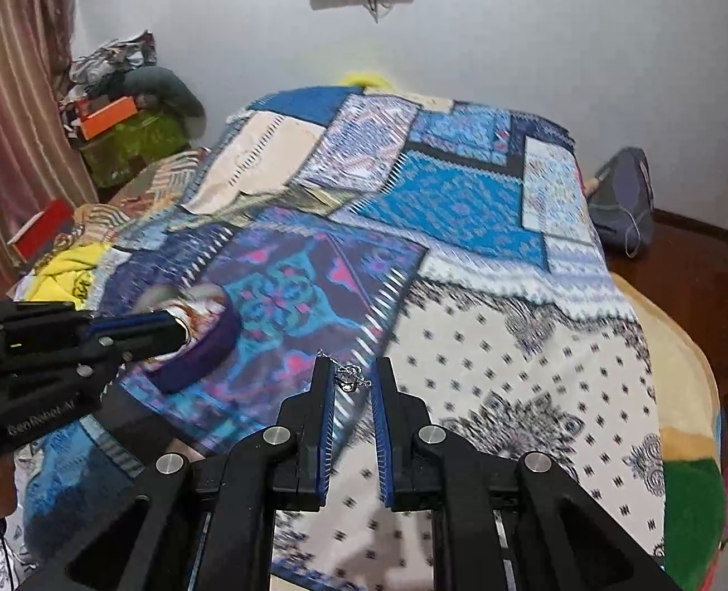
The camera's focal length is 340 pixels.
the point at column 96, row 124 distance from viewpoint = 101.7 centimetres.
farther item, the point at column 175, row 252 vs the point at column 463, row 1 = The point at column 463, row 1.
dist the point at column 463, row 1 to the point at column 96, row 124 = 157.3 centimetres.
the point at column 415, row 10 range from camera = 93.8 centimetres.
the point at column 496, row 341 depth estimate = 24.6 centimetres.
the point at column 323, row 78 camera depth = 123.1 centimetres.
depth to the point at column 585, row 423 = 16.9 centimetres.
line length the point at column 496, row 341 to the point at column 323, row 78 = 138.7 centimetres.
